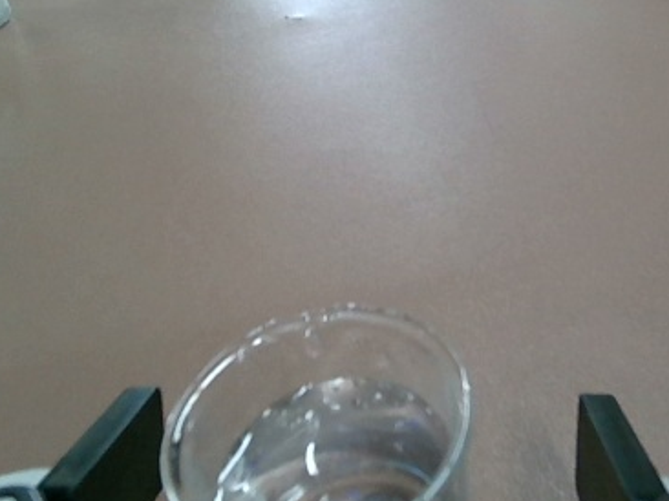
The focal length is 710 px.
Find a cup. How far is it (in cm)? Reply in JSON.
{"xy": [315, 458], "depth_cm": 16.2}
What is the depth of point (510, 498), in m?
0.156
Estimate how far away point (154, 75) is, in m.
0.392
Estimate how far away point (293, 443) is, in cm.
16.4
